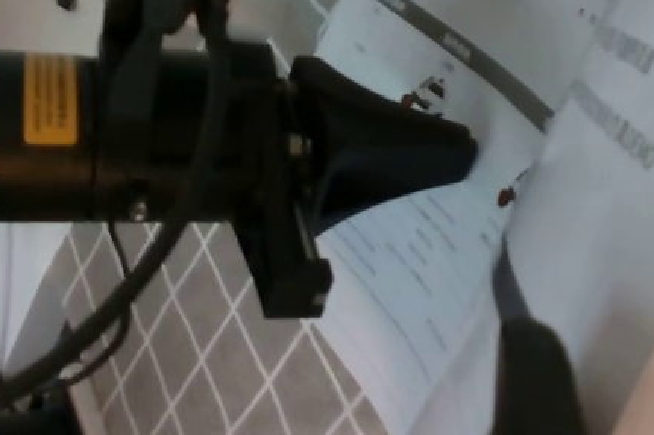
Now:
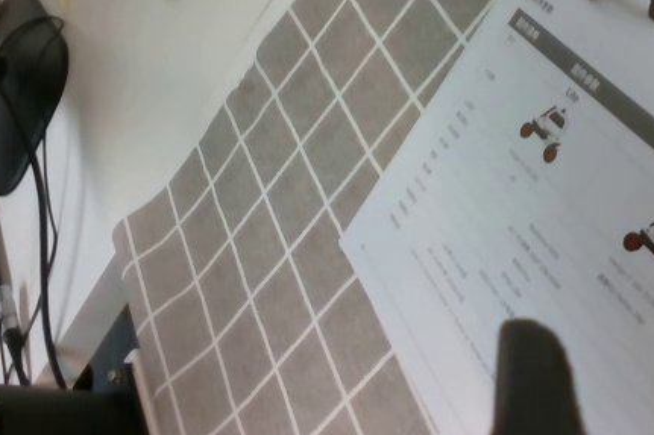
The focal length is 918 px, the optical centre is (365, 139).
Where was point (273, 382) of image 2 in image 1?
[201, 373]
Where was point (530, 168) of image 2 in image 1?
hidden
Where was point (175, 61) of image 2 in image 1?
hidden
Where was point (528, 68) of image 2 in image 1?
[398, 41]
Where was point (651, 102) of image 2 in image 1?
[505, 59]
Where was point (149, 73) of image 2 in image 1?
hidden
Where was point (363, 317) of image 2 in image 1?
hidden
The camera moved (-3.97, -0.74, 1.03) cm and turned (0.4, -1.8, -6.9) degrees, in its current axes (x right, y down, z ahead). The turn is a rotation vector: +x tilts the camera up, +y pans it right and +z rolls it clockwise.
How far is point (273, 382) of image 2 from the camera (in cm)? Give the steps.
In image 1: (201, 373)
Lens distortion: small
Corrected for the turn = (201, 373) rotated by (-0.4, 1.8, 6.9) degrees = (203, 359)
Parallax in x = 203 - 273 = -70 px
Pixels from centre = 203 - 365 = -162 px
Depth = (focal length · move right - pixels from centre · move ahead) / parallax = (918 · (-3.97) - (-162) · 1.03) / (-70) = (-3644.46 - (-166.86)) / (-70) = -3477.6 / (-70) = 49.7 cm
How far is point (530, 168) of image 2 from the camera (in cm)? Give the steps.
In image 1: hidden, so can't triangulate
Estimated depth ≈ 39.7 cm
